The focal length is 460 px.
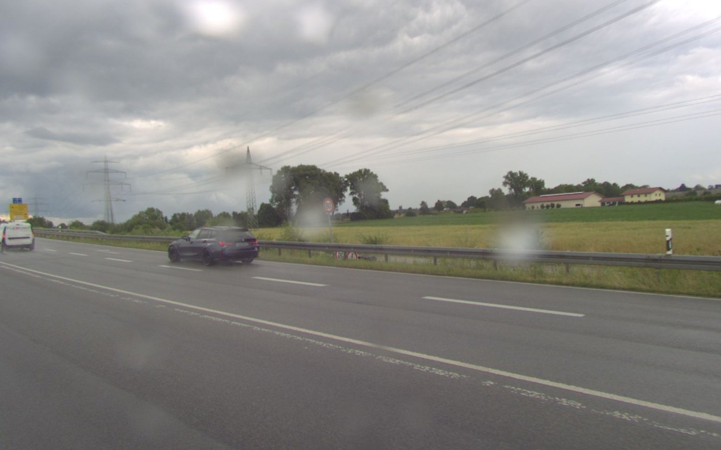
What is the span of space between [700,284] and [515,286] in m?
3.74

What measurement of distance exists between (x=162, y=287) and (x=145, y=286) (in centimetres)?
46

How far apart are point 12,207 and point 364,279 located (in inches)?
3170

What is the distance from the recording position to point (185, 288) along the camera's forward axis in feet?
37.2

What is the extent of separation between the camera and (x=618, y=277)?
1132cm

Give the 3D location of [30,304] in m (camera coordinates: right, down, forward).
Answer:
(-6.51, 1.53, 8.98)

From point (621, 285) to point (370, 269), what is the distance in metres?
7.36

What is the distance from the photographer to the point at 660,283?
10467 millimetres

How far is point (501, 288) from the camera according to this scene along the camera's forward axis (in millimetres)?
10561

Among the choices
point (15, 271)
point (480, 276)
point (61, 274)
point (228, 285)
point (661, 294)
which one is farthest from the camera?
point (15, 271)

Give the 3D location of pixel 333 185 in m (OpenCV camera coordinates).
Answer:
(-1.08, -1.51, 18.29)

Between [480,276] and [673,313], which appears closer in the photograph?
[673,313]

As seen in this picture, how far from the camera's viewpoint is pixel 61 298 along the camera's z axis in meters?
9.80

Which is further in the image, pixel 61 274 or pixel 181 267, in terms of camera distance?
pixel 181 267

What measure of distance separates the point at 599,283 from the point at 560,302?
300 cm

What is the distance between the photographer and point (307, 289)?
35.6 ft

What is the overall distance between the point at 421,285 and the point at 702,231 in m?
31.2

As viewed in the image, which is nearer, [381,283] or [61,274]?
[381,283]

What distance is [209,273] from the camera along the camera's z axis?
1496 centimetres

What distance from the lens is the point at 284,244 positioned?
15.9 meters

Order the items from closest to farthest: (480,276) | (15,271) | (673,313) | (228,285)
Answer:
(673,313) < (228,285) < (480,276) < (15,271)

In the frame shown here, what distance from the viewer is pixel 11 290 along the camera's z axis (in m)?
11.3

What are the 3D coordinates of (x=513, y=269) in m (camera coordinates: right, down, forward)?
(4.32, 1.21, 13.24)
